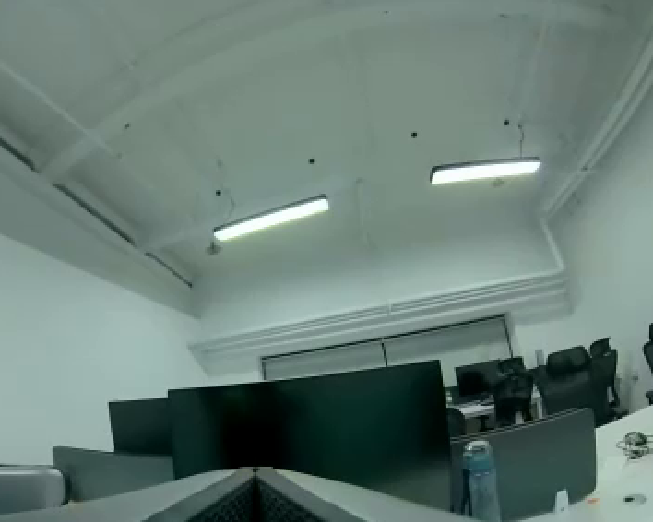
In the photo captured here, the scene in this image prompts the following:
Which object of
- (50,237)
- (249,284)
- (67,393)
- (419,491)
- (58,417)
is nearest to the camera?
(419,491)

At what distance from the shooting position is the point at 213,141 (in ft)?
8.392

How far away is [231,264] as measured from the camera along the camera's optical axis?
426.5cm

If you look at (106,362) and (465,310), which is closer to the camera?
(106,362)

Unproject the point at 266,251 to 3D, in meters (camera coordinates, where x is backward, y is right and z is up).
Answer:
(-4.122, -0.873, 0.154)

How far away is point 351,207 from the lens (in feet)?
12.057

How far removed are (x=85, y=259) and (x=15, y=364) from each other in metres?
1.364

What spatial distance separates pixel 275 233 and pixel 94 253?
2278 millimetres

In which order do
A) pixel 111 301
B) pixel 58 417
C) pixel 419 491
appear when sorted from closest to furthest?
pixel 419 491 < pixel 58 417 < pixel 111 301

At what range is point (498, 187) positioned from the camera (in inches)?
141.60

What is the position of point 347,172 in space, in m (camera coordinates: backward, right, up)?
(-3.226, 0.250, 0.986)

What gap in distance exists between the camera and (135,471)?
64.0 centimetres

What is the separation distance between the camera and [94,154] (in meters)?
2.167

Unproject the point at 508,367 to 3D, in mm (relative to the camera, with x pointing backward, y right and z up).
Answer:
(-2677, 1968, -999)

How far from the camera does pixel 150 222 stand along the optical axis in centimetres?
316.3

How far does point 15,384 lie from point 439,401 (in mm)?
2489

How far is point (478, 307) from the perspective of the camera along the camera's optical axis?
11.283 ft

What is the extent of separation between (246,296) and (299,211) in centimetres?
183.5

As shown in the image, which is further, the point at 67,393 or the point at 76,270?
the point at 76,270

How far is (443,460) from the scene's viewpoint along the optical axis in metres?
0.506

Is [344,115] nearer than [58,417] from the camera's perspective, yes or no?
No

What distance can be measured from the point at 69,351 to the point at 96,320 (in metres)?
0.492

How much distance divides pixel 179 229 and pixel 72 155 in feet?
4.943
